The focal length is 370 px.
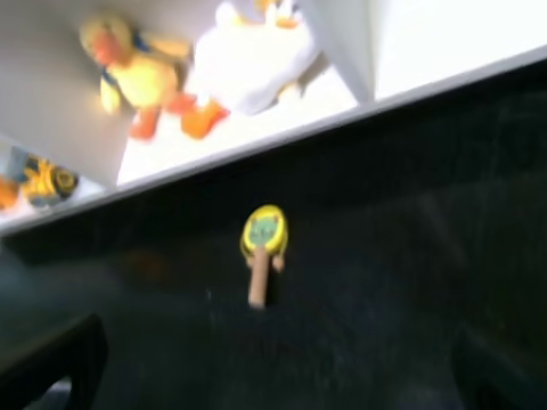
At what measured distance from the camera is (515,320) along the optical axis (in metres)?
0.248

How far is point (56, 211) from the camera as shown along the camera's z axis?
507 millimetres

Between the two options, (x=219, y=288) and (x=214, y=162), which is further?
(x=219, y=288)

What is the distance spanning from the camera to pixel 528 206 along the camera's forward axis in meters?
0.272

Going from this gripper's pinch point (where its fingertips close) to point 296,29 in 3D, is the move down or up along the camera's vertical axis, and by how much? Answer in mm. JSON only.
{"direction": "up", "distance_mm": 159}

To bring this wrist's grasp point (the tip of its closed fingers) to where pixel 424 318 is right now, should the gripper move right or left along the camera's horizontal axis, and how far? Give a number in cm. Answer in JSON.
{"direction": "right", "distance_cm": 11.2}

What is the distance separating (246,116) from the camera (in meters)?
0.355

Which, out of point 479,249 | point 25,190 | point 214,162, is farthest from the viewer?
point 25,190

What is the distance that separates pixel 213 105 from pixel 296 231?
149 millimetres

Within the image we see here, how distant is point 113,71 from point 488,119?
378 mm

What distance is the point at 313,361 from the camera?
0.316 metres

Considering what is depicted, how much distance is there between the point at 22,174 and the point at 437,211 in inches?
19.51

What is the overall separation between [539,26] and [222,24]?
22.3 centimetres

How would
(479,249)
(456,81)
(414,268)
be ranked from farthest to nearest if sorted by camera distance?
(414,268), (479,249), (456,81)

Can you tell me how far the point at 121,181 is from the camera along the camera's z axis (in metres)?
0.439

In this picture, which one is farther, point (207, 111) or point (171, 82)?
point (171, 82)

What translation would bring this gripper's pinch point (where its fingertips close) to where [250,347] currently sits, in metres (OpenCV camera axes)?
(-0.025, 0.106, 0.257)

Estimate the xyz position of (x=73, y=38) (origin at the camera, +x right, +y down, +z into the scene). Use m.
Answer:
(-0.221, -0.185, 0.419)

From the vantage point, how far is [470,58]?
0.815 ft

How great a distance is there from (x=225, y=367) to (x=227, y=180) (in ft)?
0.716

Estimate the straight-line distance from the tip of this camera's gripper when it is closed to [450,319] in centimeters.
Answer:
22.0

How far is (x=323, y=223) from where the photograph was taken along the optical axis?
1.201ft

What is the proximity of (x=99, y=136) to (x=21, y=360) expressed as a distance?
40.7 cm

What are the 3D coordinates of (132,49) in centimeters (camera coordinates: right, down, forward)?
(-15.1, -16.7, 40.6)

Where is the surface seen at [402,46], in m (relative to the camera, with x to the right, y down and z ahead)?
(0.100, -0.123, 0.285)

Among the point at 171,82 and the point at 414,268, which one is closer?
the point at 414,268

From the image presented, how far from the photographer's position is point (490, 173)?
29.6 cm
